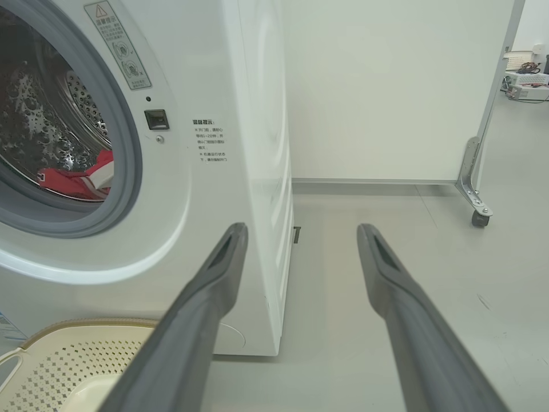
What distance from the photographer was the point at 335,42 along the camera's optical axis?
2.303ft

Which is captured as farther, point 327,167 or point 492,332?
point 327,167

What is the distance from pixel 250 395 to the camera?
0.468 metres

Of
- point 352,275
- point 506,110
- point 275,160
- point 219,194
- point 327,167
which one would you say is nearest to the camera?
point 219,194

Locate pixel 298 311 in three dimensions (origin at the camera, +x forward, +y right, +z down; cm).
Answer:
(60.3, 5.2, 22.6)

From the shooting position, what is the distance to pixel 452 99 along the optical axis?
738 millimetres

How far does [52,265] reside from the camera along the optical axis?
0.434 meters

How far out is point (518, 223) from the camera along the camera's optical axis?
788 mm

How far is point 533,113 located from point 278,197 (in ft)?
6.799

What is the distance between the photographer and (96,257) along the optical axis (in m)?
0.415

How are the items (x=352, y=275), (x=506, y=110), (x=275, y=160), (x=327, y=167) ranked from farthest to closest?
(x=506, y=110)
(x=327, y=167)
(x=352, y=275)
(x=275, y=160)

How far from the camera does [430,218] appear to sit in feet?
2.764

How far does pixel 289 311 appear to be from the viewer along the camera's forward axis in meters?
0.605

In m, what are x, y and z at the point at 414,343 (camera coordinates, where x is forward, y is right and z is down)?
(0.061, 0.032, 0.031)

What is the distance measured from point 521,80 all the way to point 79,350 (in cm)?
298.1

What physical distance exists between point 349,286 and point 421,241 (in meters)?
0.274

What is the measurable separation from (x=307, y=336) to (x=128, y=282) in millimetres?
341

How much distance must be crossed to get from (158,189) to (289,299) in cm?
40.9

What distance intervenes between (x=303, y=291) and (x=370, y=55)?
0.615 metres

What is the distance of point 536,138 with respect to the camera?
1306 mm

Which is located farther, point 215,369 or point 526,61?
point 526,61

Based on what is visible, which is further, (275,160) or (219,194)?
(275,160)

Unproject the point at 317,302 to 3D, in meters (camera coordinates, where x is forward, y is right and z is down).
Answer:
(0.617, 0.093, 0.213)
